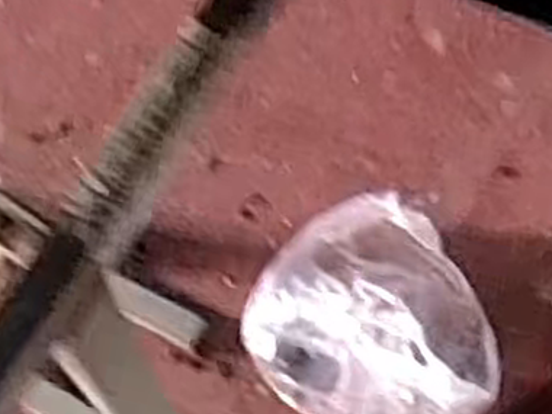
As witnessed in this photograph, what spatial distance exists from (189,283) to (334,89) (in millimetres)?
310

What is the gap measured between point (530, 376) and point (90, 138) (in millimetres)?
636

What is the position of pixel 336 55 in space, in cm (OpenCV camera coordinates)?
(7.7, -19.3, 151.1)

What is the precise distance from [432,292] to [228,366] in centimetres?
26.5

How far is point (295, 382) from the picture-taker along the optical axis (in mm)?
1397

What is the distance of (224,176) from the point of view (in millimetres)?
1487

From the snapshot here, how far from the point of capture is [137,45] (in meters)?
1.623

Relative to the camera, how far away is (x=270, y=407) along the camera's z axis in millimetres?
1402

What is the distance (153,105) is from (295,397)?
90.8cm

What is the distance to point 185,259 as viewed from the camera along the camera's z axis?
145.1 centimetres

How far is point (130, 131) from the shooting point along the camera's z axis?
0.533 meters

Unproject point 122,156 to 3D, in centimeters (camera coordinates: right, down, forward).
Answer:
(-7.0, -2.3, 53.2)

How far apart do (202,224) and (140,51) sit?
304 millimetres

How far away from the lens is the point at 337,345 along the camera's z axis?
1.391 m

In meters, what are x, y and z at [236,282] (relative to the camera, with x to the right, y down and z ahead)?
(-0.051, 0.096, 1.459)

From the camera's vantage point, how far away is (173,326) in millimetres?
1424

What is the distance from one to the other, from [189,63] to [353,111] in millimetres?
969

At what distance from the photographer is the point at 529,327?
144.9 centimetres
